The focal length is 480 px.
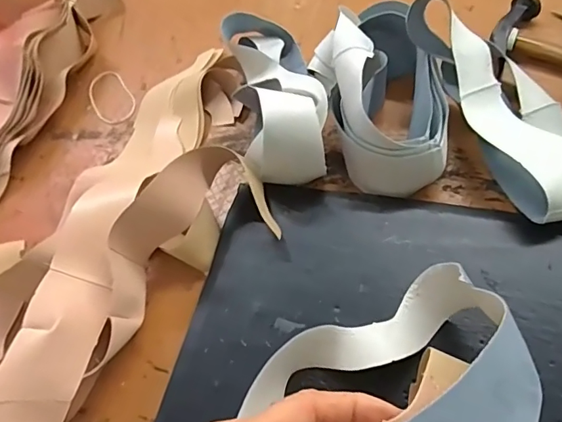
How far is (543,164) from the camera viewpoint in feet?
1.308

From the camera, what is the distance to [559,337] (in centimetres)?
35.3

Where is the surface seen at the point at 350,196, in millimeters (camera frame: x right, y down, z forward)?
(69, -14, 462)

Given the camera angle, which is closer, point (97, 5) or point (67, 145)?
point (67, 145)

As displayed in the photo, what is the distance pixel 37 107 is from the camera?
1.925 ft

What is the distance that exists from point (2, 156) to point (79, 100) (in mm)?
110

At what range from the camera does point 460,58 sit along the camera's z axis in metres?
0.461

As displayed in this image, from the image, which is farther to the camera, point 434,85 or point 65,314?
point 434,85

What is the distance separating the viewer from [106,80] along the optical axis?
2.055ft

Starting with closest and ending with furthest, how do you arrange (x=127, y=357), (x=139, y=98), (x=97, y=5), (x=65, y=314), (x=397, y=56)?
(x=65, y=314), (x=127, y=357), (x=397, y=56), (x=139, y=98), (x=97, y=5)

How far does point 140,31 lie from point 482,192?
49.5 cm

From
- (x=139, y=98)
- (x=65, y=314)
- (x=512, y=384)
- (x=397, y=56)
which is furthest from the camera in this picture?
(x=139, y=98)

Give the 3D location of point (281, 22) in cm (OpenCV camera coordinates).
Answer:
(0.4, -24.5, 63.4)

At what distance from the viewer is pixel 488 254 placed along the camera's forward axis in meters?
0.401

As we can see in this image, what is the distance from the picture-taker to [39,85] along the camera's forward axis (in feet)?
1.926

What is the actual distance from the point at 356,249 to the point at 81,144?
0.345 meters

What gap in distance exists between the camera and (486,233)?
41.1cm

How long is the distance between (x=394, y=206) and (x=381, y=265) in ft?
0.216

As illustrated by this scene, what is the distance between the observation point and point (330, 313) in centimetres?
40.1

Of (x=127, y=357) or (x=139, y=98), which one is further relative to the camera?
(x=139, y=98)

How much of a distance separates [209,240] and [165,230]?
40 mm

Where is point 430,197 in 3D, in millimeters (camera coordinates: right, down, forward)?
(148, -13, 462)

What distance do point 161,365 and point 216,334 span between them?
6.0 cm
